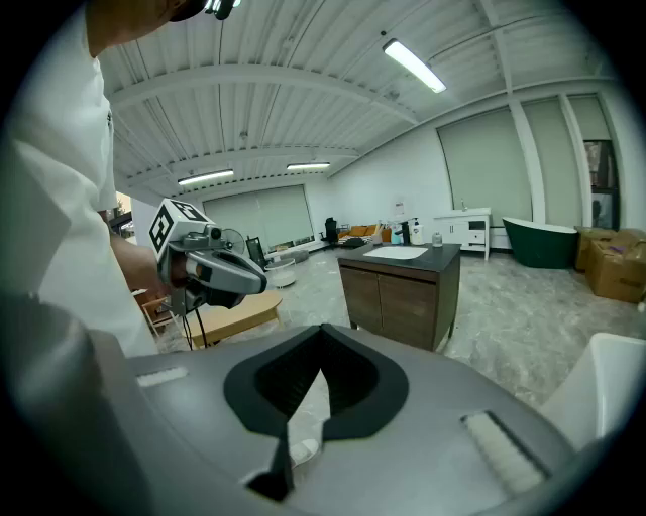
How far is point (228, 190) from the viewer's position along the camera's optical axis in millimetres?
4265

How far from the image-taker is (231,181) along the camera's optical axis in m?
4.200

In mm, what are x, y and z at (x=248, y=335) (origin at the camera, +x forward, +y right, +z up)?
(1616, -914, -984)

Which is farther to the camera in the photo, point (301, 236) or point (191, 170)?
point (301, 236)

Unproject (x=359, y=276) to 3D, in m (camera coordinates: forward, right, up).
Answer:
(1.091, 0.262, -0.164)

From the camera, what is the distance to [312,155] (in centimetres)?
339.2

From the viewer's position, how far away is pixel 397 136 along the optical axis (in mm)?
2997

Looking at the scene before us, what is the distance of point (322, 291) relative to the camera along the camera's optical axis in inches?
96.61

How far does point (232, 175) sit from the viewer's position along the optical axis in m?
3.742

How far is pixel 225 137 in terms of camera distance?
1.992m

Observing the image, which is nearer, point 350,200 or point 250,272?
point 250,272

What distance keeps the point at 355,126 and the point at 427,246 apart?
3.177 meters

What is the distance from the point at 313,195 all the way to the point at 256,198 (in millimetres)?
2106

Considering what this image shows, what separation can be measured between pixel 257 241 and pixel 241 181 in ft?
7.088

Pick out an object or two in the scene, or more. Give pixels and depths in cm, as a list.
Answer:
- counter [399,265]: 78.1 cm

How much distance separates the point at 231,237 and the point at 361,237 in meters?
3.540

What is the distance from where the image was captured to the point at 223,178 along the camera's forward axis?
12.294ft
